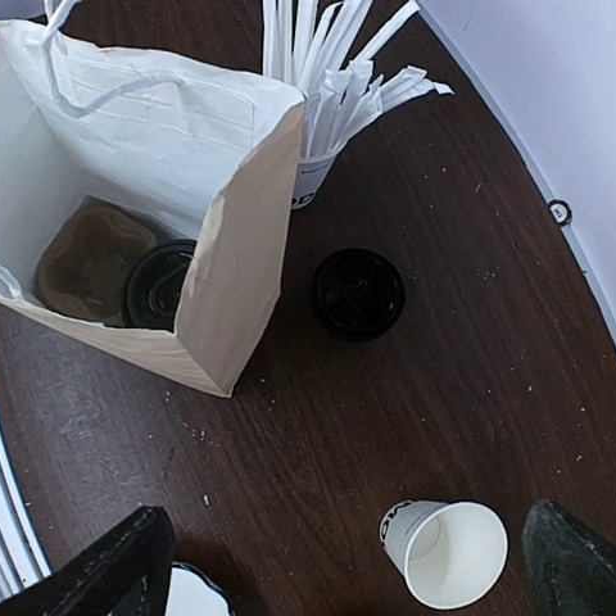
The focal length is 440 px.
the lidless white cup at (x=445, y=546) ahead of fingertips along the approach axis - 0.154 metres
the black lid at (x=357, y=289) ahead of fingertips along the approach axis - 0.334 metres
L/R offset from the fingertips to the black lid at (x=357, y=289) - 0.012 metres to the right
Cam-frame TCP up/down to face the lidless white cup at (x=445, y=546) - down
sideways move to the lidless white cup at (x=445, y=546) - 0.086 metres to the right
